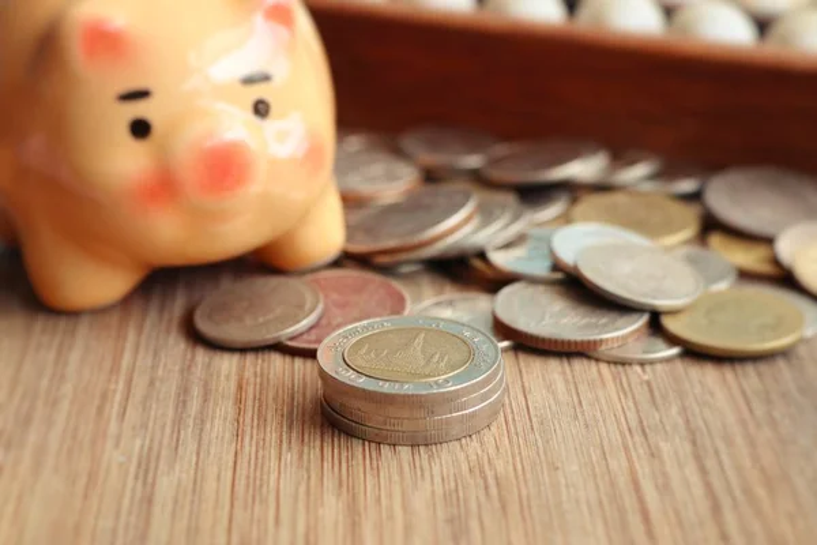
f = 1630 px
Relative to the camera, is the copper coin near (409, 220) nearer than the silver coin near (410, 356)?
(A) No
(B) Yes
-> A
distance camera the piggy bank snout
(A) 0.393 meters
(B) 0.146 meters
(C) 0.089 meters
(D) 0.240 meters
-> D
Need depth of the piggy bank leg near (76, 274) from the camera.
(A) 0.142 meters
(B) 0.466 meters
(C) 0.257 meters
(D) 0.843 meters
-> C
